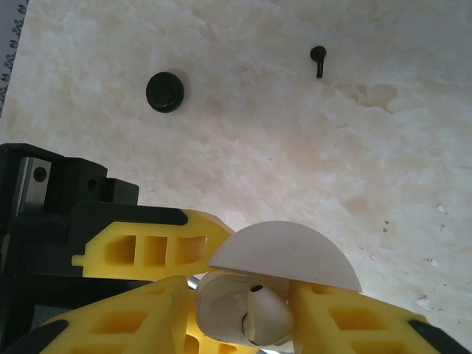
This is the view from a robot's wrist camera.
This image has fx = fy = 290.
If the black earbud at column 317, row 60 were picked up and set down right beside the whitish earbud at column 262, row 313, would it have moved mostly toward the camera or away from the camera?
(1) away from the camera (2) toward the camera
(2) toward the camera

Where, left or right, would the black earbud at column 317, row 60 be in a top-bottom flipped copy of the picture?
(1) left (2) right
(2) right

